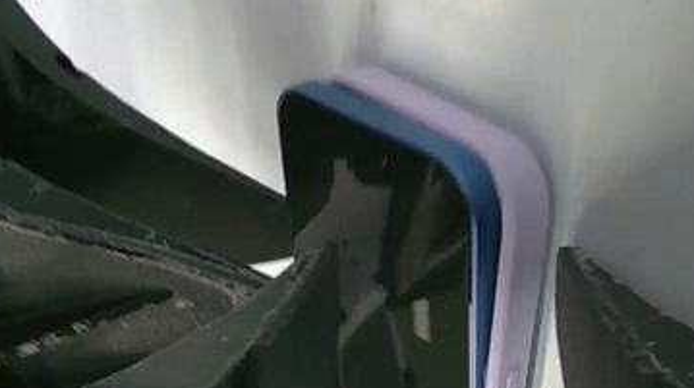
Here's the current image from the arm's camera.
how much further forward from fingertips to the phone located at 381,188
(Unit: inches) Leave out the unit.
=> 0.8
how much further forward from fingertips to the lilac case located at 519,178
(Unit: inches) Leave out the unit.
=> 0.4
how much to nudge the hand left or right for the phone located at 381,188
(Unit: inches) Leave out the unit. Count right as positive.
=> -0.6
